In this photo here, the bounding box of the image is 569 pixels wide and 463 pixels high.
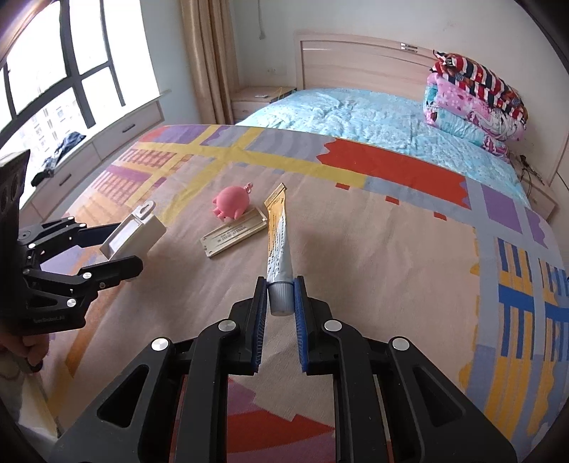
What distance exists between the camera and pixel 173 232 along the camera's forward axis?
19.1 centimetres

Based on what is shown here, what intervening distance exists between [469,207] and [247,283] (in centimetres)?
23.3

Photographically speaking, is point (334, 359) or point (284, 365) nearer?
point (334, 359)

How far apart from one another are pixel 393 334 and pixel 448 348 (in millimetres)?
46

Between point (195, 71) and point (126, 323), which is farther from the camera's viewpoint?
point (195, 71)

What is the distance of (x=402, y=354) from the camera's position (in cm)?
5.8

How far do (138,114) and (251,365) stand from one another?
165.2cm

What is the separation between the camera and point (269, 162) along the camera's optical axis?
0.790ft

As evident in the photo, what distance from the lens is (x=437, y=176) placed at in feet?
0.659

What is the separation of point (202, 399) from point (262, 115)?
1255 mm

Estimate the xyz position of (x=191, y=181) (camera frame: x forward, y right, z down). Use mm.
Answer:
(239, -110, -61)

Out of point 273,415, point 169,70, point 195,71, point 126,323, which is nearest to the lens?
point 273,415

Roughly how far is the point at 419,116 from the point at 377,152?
3.947ft

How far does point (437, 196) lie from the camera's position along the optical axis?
182 mm

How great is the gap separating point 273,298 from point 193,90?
182.5cm

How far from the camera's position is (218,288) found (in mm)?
151

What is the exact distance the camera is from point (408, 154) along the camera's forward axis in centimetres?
71.8

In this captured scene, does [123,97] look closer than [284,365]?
No

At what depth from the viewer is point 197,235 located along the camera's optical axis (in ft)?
0.605

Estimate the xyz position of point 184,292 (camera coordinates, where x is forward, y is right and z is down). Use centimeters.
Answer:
(15.1, -7.7, 4.6)

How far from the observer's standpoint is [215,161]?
0.259 metres

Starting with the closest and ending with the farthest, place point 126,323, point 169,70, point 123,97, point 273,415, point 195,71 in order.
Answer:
point 273,415 → point 126,323 → point 169,70 → point 195,71 → point 123,97

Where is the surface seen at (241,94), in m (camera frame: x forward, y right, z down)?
(1.609, -0.371, -1.209)
